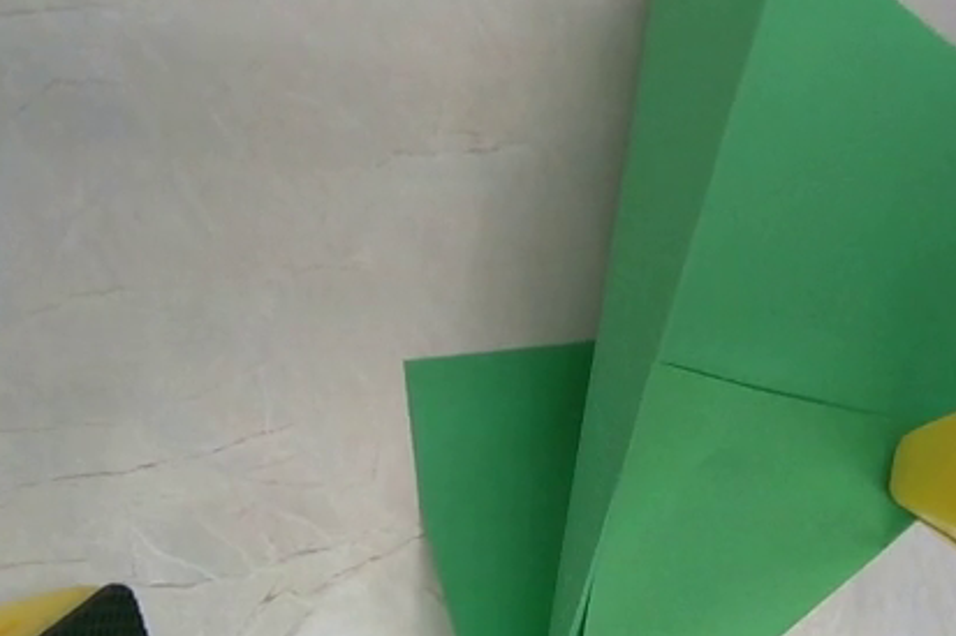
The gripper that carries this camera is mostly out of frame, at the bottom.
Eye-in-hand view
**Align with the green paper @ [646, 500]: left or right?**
right

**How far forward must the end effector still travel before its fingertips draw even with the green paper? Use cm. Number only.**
8

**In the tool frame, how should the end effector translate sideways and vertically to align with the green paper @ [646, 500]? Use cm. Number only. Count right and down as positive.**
2, 5

